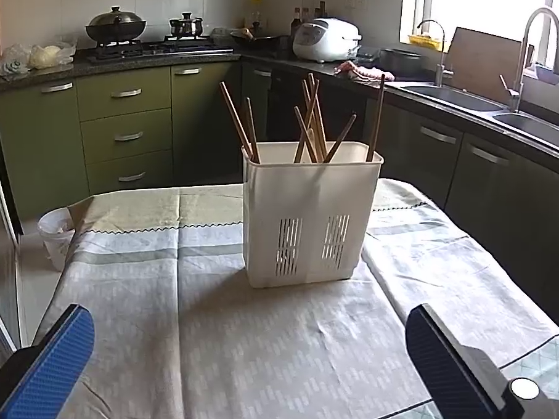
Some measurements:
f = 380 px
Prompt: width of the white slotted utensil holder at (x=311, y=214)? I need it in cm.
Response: It measures about 13.9 centimeters.

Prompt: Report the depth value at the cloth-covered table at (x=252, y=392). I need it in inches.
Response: It's roughly 12.2 inches from the lens.

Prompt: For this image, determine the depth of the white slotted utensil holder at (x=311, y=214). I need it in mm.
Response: Somewhere near 391 millimeters.

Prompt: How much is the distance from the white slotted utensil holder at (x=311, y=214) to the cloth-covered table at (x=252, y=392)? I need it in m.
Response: Just about 0.188 meters.

